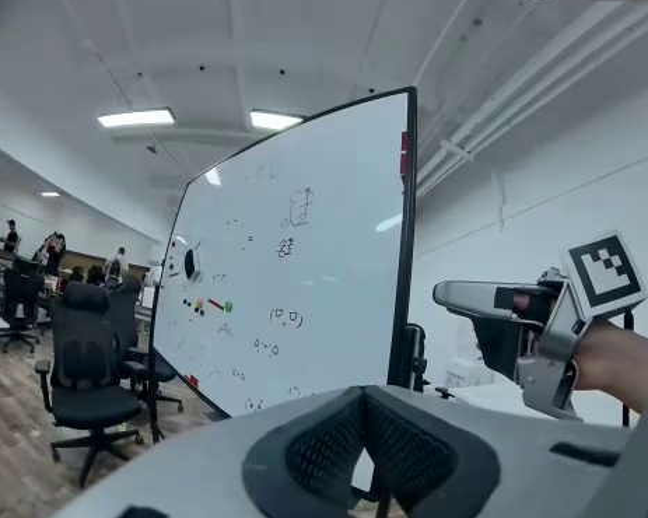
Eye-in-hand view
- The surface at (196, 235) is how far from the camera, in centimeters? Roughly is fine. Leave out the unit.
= 79
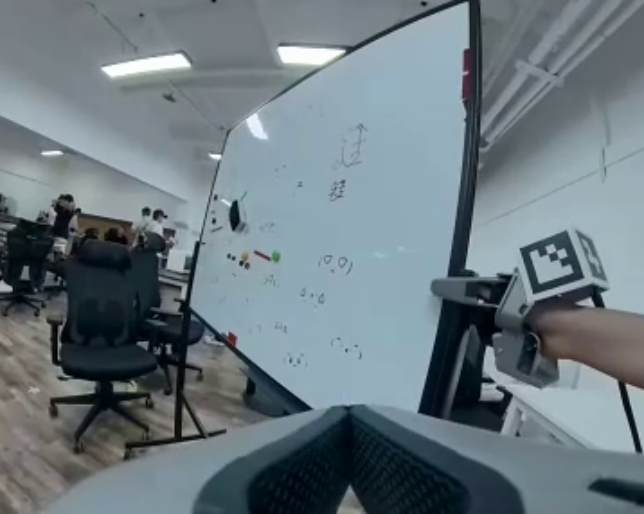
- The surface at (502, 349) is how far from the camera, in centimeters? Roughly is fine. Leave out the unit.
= 24
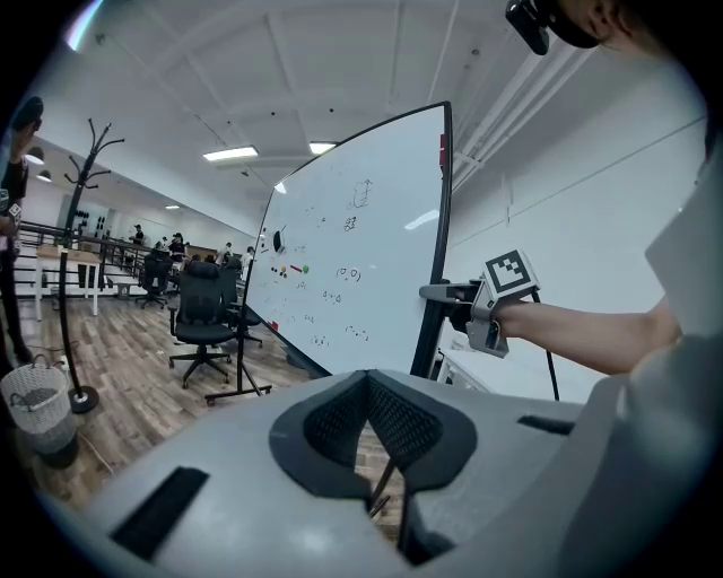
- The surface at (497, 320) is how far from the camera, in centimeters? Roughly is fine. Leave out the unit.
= 20
